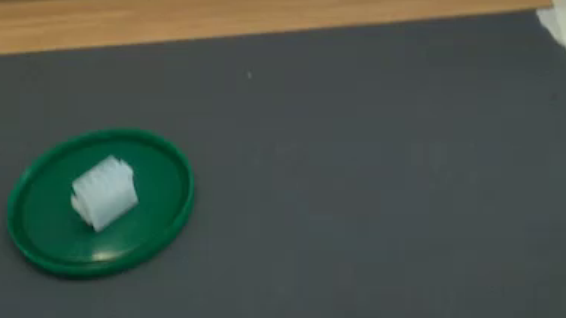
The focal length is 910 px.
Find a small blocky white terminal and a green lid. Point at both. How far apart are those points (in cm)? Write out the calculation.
Small blocky white terminal: at (104, 195), depth ~ 40.9 cm
Green lid: at (51, 234), depth ~ 42.0 cm
Difference across the image ~ 3.2 cm
Depth difference = 42.0 - 40.9 = 1.1 cm
Straight-line distance = sqrt(difference across the image**2 + depth difference**2) = sqrt(3.2**2 + 1.1**2) = 3.4 cm
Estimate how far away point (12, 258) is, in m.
0.417
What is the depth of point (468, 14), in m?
0.490
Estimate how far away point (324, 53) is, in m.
0.483
